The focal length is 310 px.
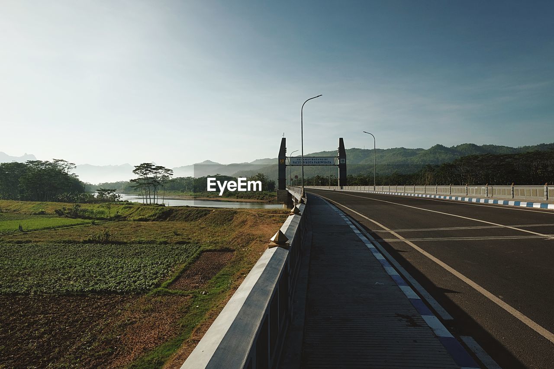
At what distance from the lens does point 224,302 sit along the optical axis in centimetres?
1017

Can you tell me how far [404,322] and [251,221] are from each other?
31650 mm

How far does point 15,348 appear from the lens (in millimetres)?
8914

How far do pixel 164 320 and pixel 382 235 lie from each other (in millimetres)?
7343

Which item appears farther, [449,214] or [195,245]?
[195,245]

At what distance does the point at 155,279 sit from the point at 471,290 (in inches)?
536

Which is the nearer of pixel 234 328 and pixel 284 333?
pixel 234 328

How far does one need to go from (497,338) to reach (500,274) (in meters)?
2.72

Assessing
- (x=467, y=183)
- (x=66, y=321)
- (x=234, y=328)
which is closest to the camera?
(x=234, y=328)

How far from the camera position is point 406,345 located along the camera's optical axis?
122 inches

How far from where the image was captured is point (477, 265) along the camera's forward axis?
608cm

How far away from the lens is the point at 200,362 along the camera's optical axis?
139cm

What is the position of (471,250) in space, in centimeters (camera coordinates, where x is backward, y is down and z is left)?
(-738, 156, -458)

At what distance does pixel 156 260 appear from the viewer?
1938cm

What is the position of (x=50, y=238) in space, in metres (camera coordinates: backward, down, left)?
(-35.03, 6.00, 25.29)

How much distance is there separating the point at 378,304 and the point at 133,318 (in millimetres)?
8950

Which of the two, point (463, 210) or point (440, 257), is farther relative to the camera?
point (463, 210)

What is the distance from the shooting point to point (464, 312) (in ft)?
12.9

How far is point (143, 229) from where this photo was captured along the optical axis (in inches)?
1657

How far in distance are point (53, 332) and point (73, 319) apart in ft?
2.71

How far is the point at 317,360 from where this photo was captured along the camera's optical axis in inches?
113

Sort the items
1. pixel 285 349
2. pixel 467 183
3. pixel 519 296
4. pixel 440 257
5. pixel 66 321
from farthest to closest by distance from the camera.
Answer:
pixel 467 183 → pixel 66 321 → pixel 440 257 → pixel 519 296 → pixel 285 349

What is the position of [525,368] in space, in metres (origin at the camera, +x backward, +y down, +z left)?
(-2.71, 1.60, -2.15)
